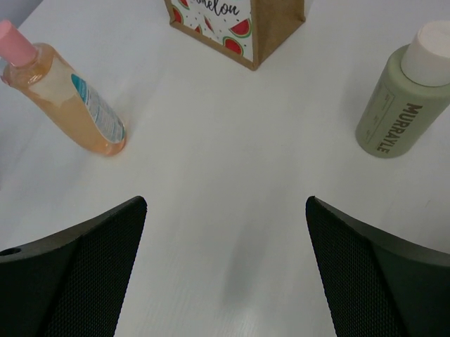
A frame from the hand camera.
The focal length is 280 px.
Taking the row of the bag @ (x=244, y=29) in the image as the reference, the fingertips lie below it.
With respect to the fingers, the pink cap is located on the left.
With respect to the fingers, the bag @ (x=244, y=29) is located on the right.
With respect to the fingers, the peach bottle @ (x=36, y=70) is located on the left.
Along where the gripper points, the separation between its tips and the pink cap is 180 mm.
